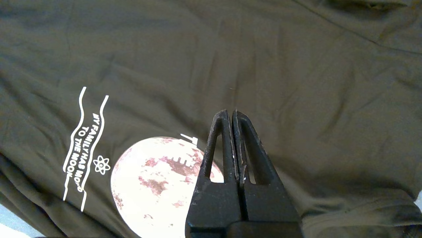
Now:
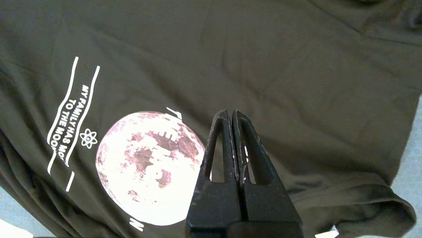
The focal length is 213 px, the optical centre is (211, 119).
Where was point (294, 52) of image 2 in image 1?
[308, 68]
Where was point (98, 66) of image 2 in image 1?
[107, 95]
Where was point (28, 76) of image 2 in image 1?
[39, 106]
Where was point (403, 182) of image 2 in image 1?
out of view
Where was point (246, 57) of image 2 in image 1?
[258, 76]
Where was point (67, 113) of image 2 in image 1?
[79, 140]
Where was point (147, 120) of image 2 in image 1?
[161, 145]
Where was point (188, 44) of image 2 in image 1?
[198, 66]
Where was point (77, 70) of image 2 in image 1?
[87, 98]
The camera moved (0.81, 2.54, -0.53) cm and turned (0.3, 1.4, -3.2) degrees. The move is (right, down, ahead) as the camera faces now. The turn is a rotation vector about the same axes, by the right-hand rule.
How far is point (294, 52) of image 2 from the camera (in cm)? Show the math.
Match in image 1: (308, 68)
Lens distortion: small
With the camera's turn undone = (308, 68) rotated by (-0.3, -1.4, 3.2) degrees = (304, 75)
Shift in y = 75 - 52 = 23 px
Pixels from centre = 75 - 119 = -44 px
Depth = (focal length * move down - pixels from centre * move ahead) / shift = (213 * 2.54 - (-44) * (-0.53)) / 23 = (541.02 - 23.32) / 23 = 517.7 / 23 = 22.5 cm
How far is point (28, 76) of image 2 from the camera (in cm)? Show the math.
Match in image 1: (39, 106)
Lens distortion: small
With the camera's turn undone = (39, 106) rotated by (-0.3, -1.4, 3.2) degrees = (31, 97)
Shift in y = 97 - 76 = 21 px
Pixels from centre = 97 - 119 = -22 px
Depth = (focal length * move down - pixels from centre * move ahead) / shift = (213 * 2.54 - (-22) * (-0.53)) / 21 = (541.02 - 11.66) / 21 = 529.36 / 21 = 25.2 cm
